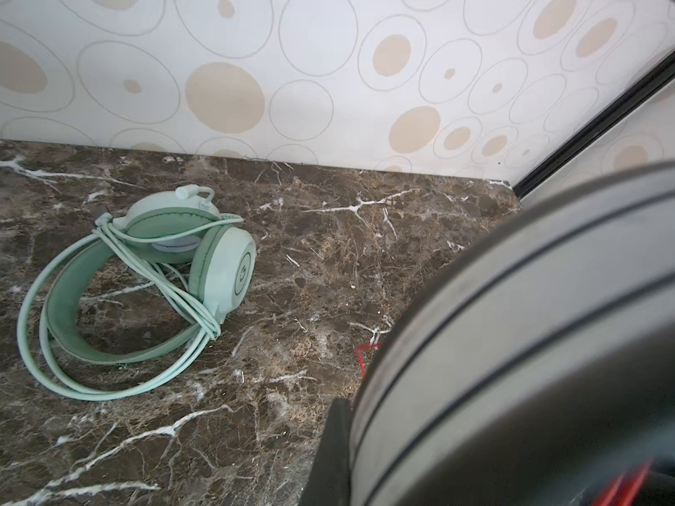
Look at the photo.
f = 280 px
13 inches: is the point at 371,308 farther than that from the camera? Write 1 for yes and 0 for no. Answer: 1
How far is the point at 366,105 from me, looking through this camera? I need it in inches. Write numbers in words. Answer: nineteen inches
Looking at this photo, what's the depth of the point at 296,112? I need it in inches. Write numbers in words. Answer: eighteen inches
